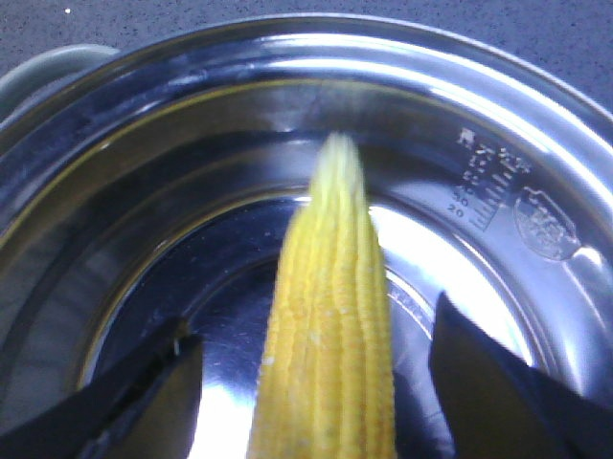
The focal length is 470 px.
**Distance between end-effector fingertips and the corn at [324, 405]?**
roughly 0.8 in

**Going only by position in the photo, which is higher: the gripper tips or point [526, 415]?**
the gripper tips

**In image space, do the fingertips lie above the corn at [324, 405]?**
yes

